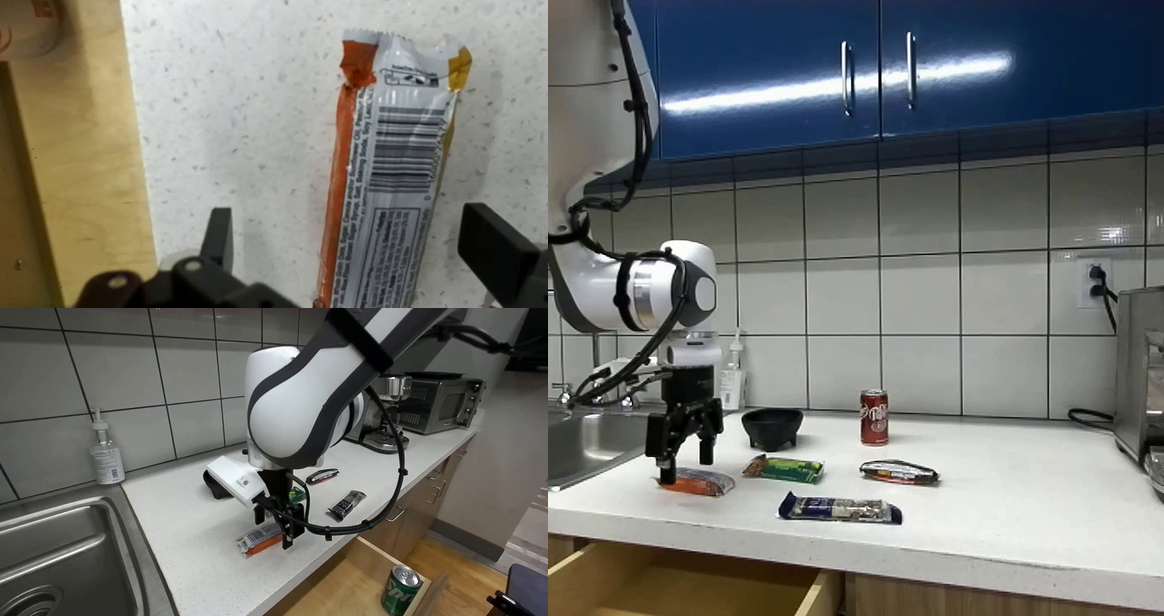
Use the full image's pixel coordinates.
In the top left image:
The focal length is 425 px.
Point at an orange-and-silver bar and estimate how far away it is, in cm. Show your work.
Position in the image: (385, 202)
Edges: (331, 172), (439, 184)
Size in pixels = √((439 − 331)² + (184 − 172)²) = 109 px
Physical size ≈ 4.0 cm
Distance from the camera = focal length × physical size / size in pixels = 425 × 4.0 / 109 = 15.6 cm
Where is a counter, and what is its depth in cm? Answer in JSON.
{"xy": [227, 98], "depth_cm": 17.3}
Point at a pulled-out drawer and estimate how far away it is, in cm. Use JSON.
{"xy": [82, 161], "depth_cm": 34.7}
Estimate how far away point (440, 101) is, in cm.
14.7
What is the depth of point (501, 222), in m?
0.14
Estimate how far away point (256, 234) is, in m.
0.19
